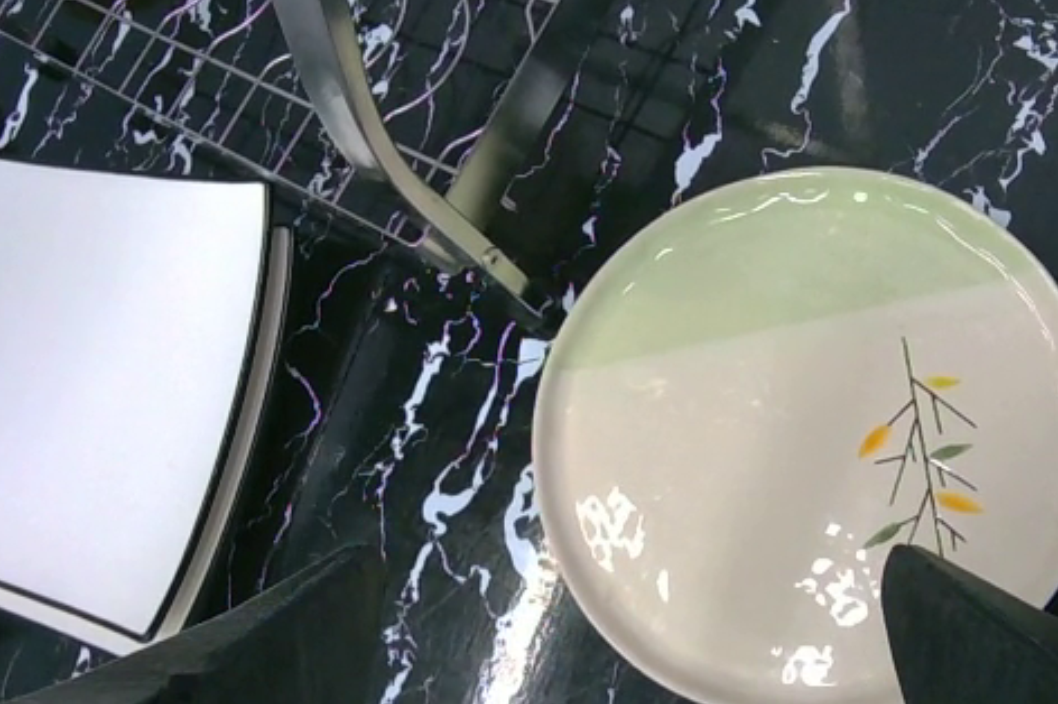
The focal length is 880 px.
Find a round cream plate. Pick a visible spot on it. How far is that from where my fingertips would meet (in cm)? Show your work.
Where the fingertips would meet: at (630, 568), depth ≈ 14.9 cm
Round cream plate: at (823, 371), depth ≈ 33.5 cm
Ahead = object depth - fingertip depth = 33.5 - 14.9 = 18.6 cm
Right of the fingertips ≈ 7.1 cm
Down from the fingertips ≈ -5.1 cm
Total distance = sqrt(ahead^2 + right^2 + down^2) = sqrt(18.6^2 + 7.1^2 + (-5.1)^2) = 20.6 cm
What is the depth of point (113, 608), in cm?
39.2
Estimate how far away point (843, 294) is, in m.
0.338
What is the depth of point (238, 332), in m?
0.397
